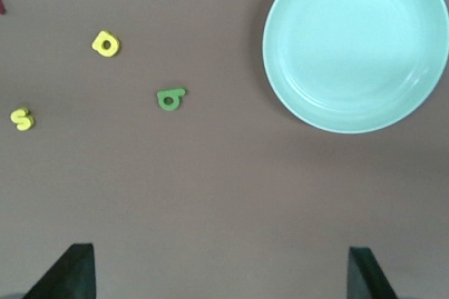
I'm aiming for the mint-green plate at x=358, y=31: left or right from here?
right
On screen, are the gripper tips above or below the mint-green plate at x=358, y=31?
below
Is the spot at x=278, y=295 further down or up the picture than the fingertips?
down
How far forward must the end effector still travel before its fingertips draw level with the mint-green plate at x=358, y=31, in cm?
about 32.1 centimetres
